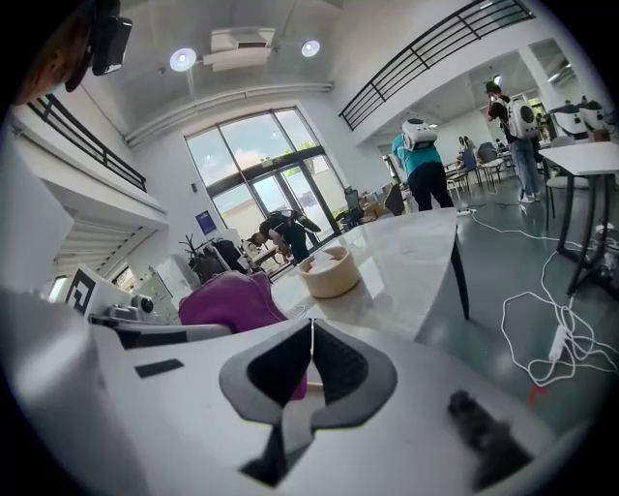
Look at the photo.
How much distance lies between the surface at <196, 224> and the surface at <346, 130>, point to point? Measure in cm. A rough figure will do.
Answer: 529 cm
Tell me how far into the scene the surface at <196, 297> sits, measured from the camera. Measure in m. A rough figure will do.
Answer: 0.12 m
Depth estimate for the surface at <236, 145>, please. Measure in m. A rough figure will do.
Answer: 3.11 m
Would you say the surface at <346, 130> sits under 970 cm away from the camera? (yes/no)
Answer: yes
